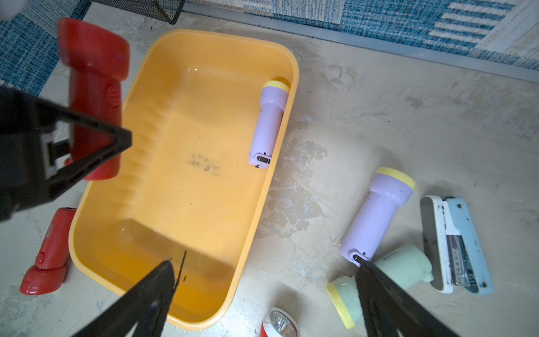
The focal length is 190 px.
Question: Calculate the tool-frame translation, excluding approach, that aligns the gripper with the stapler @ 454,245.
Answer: Right by 8.9 inches; down by 3.6 inches.

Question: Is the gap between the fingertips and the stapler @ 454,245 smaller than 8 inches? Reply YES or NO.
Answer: NO.

